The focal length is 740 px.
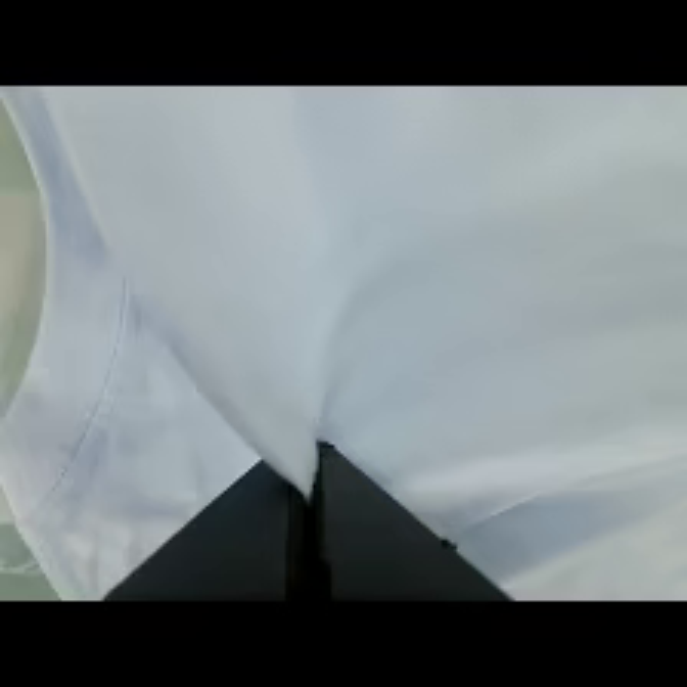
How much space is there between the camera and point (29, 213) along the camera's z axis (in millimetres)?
206

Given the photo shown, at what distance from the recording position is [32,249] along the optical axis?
0.691 ft
